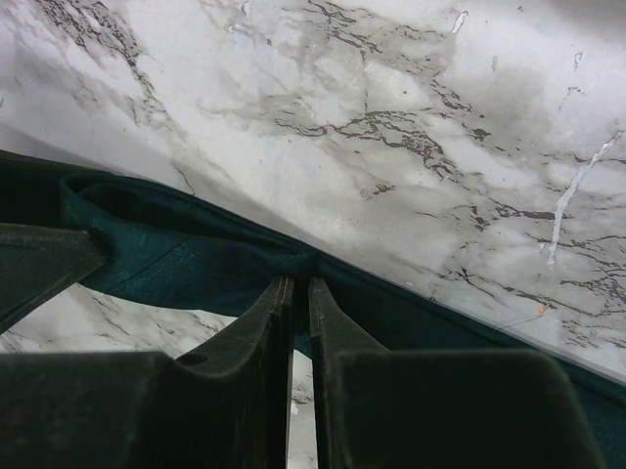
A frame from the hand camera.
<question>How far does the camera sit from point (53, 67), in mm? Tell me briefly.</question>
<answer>Approximately 181 mm.</answer>
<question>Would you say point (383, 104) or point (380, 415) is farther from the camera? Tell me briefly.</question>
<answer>Point (383, 104), I'd say.</answer>
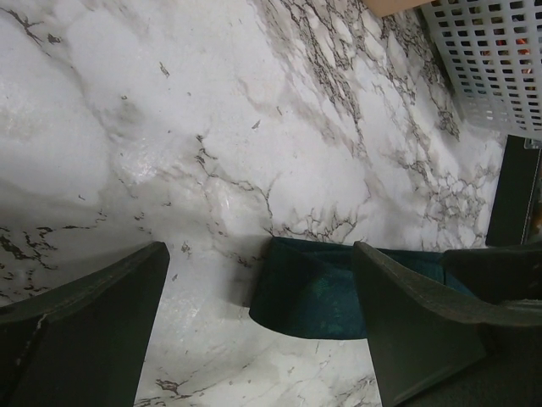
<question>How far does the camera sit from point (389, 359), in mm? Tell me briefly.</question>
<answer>Approximately 103 mm.</answer>
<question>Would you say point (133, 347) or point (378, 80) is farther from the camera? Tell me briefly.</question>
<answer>Point (378, 80), I'd say.</answer>
